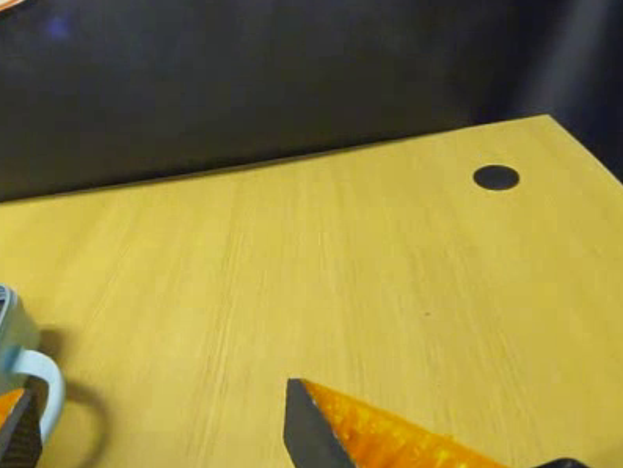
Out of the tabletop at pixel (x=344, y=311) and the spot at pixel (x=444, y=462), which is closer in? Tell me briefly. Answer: It's the spot at pixel (x=444, y=462).
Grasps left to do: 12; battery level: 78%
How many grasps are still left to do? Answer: 12 grasps
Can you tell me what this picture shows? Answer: It shows a mostly empty light wood tabletop seen from a gripper's camera, with part of a pale blue object with a curved handle at the left edge.
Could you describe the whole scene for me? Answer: A light, yellowish wood-grain surface fills most of the view, with a dark round spot near its far right corner and a dark backdrop behind it. Orange and dark grey gripper fingers poke in from the bottom. At the left edge, a pale blue object with a curved handle is partly in view.
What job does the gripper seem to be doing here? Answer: It may be approaching the pale blue handled object, but the task isn't clear from this view.
